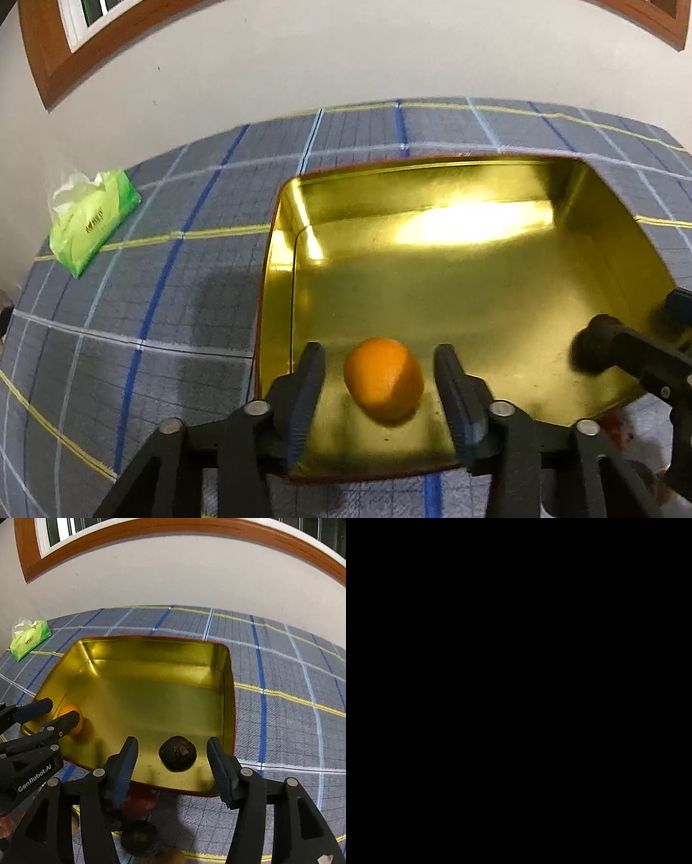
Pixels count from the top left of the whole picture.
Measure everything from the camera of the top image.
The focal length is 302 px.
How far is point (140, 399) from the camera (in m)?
0.150
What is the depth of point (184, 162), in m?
0.330
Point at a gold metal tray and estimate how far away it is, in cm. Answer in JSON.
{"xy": [425, 186], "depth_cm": 21.1}
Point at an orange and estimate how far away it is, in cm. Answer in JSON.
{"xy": [384, 380], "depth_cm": 12.5}
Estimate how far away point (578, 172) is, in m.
0.197
